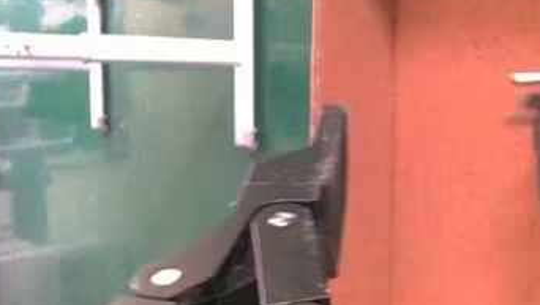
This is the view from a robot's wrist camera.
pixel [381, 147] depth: 35.4 centimetres
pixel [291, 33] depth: 169.8 centimetres
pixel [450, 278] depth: 33.6 centimetres
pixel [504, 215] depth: 30.5 centimetres
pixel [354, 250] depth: 35.2 centimetres
